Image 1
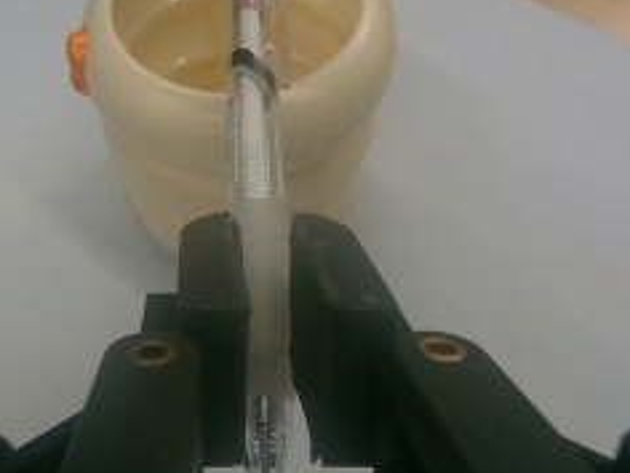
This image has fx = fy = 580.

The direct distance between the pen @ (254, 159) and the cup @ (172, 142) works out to 6 cm.
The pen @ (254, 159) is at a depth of 11 cm.
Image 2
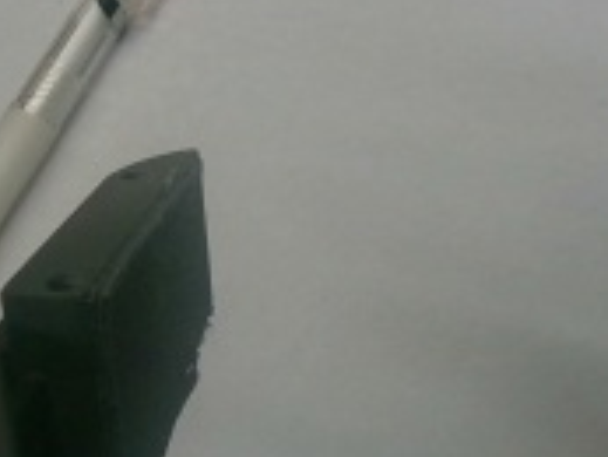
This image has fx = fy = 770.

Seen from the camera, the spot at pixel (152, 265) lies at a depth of 8 cm.
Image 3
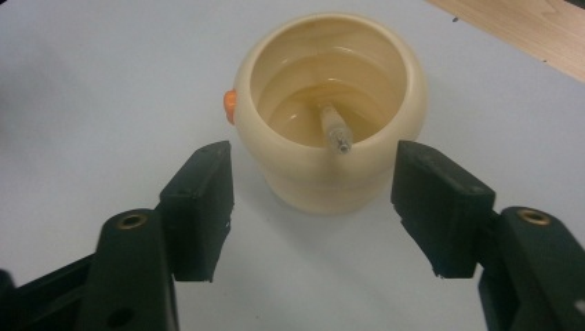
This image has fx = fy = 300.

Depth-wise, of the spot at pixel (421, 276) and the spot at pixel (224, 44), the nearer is the spot at pixel (421, 276).
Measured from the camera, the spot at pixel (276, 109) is 22 cm away.
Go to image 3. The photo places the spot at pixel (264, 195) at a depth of 23 cm.
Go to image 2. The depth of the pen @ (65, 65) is 18 cm.
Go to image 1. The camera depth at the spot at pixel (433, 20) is 32 cm.
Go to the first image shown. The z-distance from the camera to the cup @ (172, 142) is 17 cm.
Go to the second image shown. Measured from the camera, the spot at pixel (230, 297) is 15 cm away.
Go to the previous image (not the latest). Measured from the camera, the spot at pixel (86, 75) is 18 cm away.
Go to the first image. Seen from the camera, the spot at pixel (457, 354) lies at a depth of 8 cm.
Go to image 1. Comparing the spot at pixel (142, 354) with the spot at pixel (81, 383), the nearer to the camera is the spot at pixel (142, 354).
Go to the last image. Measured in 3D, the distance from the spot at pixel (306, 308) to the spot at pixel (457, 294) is 10 cm.
